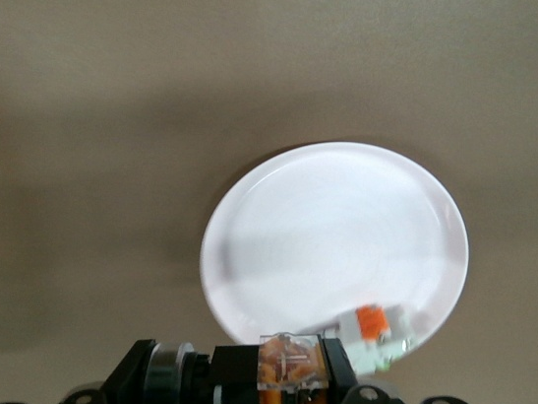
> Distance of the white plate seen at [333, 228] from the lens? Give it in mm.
272 mm
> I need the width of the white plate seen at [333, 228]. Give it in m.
0.181 m
